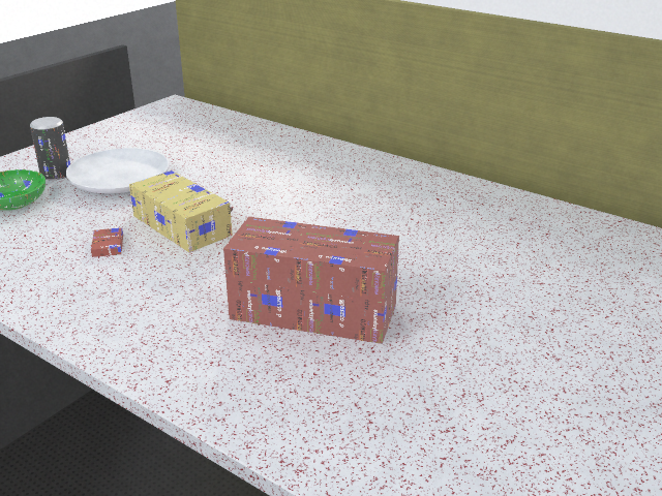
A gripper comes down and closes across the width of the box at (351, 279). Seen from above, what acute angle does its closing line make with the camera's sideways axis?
About 75°

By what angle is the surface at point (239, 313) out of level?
About 90°

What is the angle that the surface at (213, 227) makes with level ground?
About 90°

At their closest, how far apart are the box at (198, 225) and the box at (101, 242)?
About 2.1 inches

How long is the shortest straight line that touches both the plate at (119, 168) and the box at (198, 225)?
About 2.6 inches

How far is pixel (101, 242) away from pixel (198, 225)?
About 7.0 inches

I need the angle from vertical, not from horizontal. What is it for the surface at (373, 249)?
About 90°

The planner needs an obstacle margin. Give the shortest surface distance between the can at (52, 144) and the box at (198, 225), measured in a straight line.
About 10.1 inches

